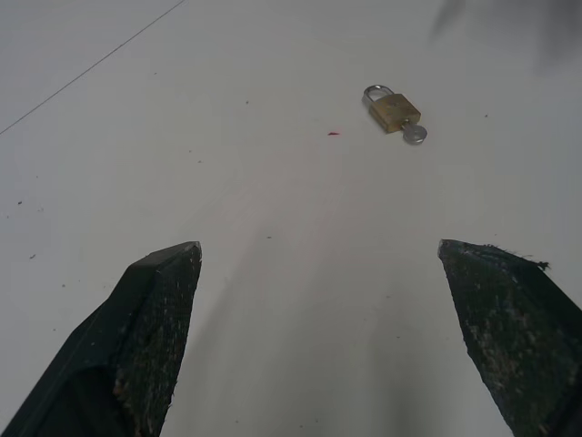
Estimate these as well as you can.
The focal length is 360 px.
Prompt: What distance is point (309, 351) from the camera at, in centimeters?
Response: 15.0

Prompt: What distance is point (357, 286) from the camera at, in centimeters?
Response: 16.3

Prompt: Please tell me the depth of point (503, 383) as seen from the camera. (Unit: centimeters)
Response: 7.4

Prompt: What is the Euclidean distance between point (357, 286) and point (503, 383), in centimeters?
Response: 9.0

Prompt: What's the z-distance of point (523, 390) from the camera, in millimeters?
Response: 68

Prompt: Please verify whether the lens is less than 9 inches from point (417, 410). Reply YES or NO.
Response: YES

